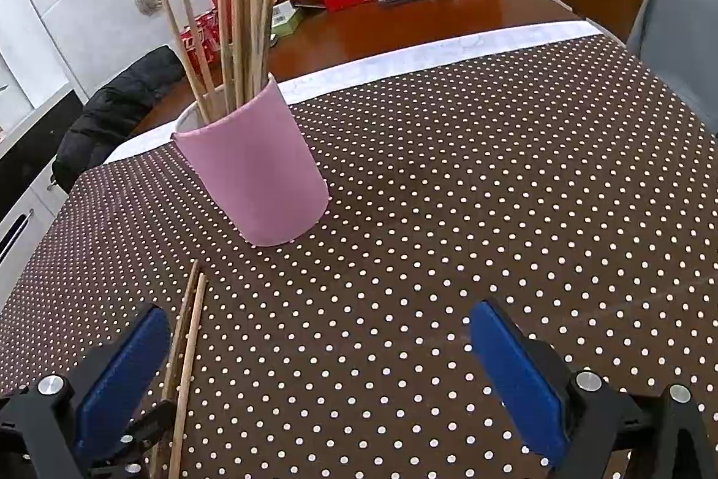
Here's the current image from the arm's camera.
**Say which is more distant from the camera: the dark jacket at [112, 113] or the brown dotted placemat at [357, 465].**
The dark jacket.

**What gripper opening do I need for the pink cup at [252, 160]?**
7.8 cm.

**How far back from the lens is the pink cup at [252, 160]?**
24.2 cm.

